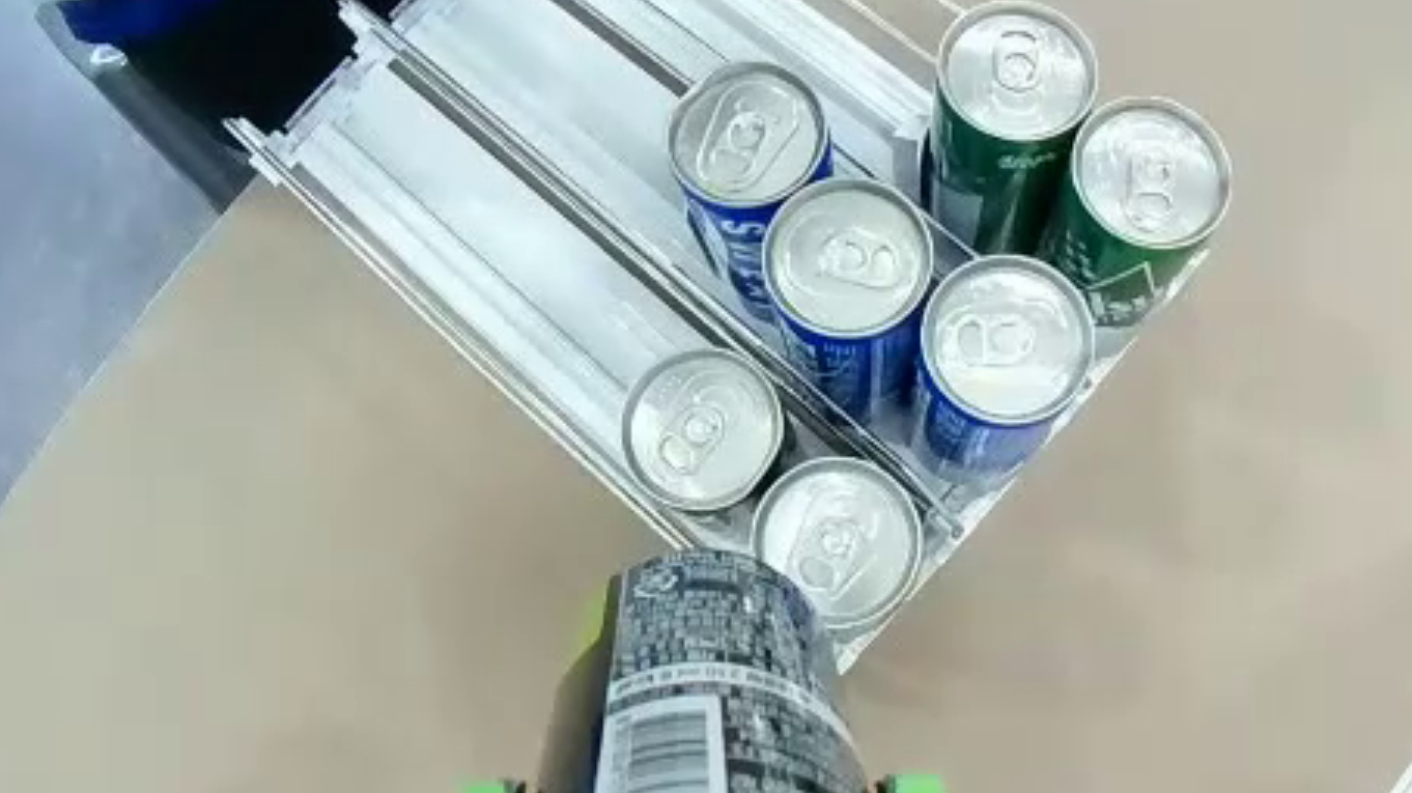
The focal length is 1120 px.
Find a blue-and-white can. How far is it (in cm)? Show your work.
Position in the image: (844, 244)
Edge pixels: (768, 292), (920, 304)
Apparent size = sqrt((920 - 768)**2 + (304 - 292)**2) = 152 px
True size ~ 4.6 cm
Distance from the camera = focal length * true size / apparent size = 1120 * 4.6 / 152 = 33.9 cm
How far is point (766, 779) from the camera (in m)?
0.13
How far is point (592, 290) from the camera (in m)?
0.49
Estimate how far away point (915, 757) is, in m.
0.45
